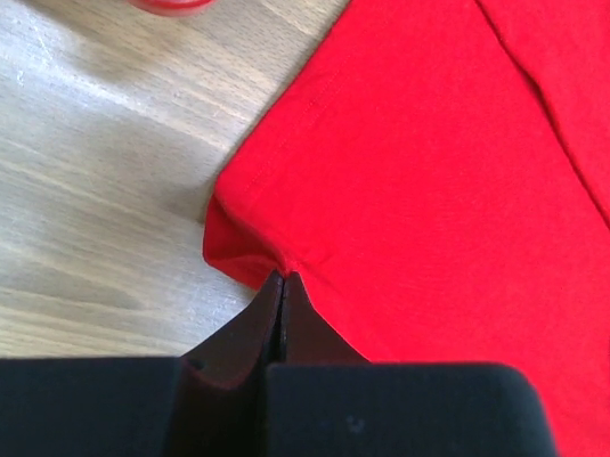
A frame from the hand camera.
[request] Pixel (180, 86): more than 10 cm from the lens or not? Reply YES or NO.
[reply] YES
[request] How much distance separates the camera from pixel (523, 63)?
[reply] 26.3 cm
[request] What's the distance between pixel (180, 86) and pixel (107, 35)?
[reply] 3.3 cm
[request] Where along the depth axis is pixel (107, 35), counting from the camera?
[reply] 17.7 cm
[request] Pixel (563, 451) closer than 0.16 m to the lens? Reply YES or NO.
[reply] NO
